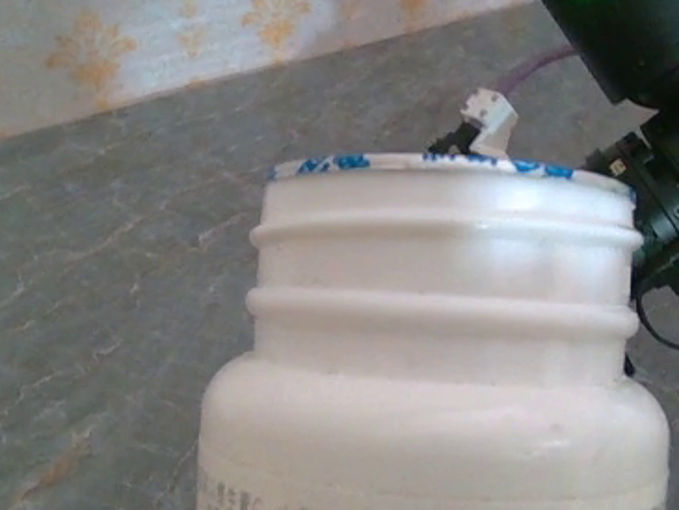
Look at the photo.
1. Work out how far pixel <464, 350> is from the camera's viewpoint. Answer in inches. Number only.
2.2
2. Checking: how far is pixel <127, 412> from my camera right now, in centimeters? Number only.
32.6
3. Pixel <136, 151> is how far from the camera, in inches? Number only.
19.1
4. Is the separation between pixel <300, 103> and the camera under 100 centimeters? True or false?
True.
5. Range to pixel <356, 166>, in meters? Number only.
0.060
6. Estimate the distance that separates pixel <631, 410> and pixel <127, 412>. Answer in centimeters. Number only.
29.6
